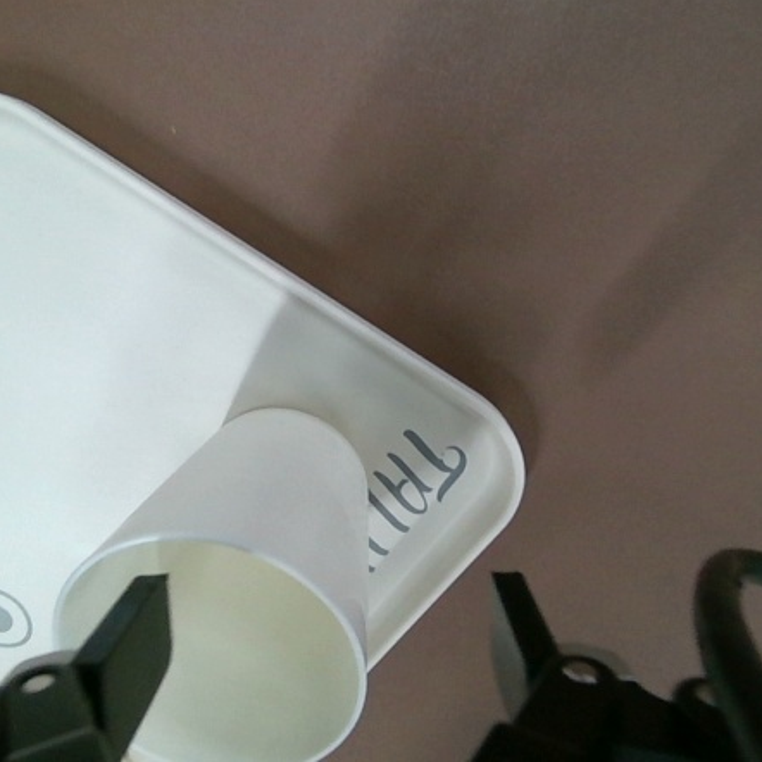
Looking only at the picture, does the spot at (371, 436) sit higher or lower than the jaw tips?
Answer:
The spot at (371, 436) is higher in the picture.
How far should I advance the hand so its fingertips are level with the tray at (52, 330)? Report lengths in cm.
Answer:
6.8 cm in the pointing direction.
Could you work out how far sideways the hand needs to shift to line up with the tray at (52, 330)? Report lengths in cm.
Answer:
Roughly 9.6 cm left for the tray at (52, 330).
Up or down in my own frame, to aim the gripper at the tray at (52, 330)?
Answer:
It's up.
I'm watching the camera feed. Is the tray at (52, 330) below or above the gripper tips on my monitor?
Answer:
In the frame, the tray at (52, 330) is above the gripper tips.
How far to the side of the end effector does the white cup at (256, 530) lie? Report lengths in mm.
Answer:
Best guess: 16 mm left.
